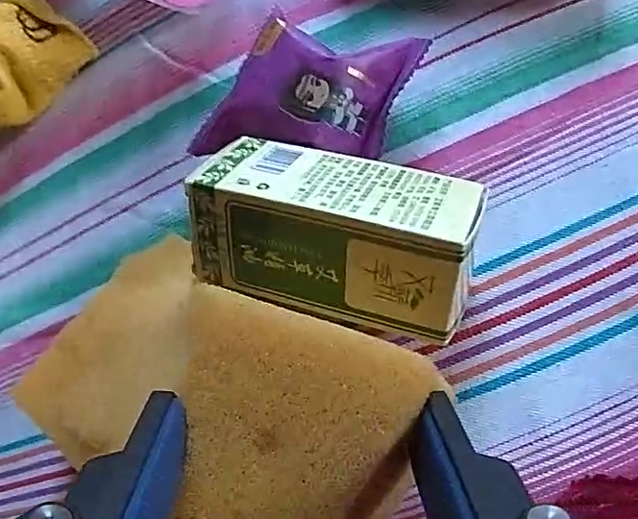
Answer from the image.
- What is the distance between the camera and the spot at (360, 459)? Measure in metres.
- Approximately 0.104 m.
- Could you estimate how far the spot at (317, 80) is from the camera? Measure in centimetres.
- About 16.0 cm.
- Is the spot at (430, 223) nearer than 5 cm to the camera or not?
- No.
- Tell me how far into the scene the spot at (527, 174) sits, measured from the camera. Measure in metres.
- Roughly 0.165 m.
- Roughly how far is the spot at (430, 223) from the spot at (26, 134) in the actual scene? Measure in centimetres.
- Close to 19.7 cm.
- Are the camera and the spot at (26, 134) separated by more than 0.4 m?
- No.
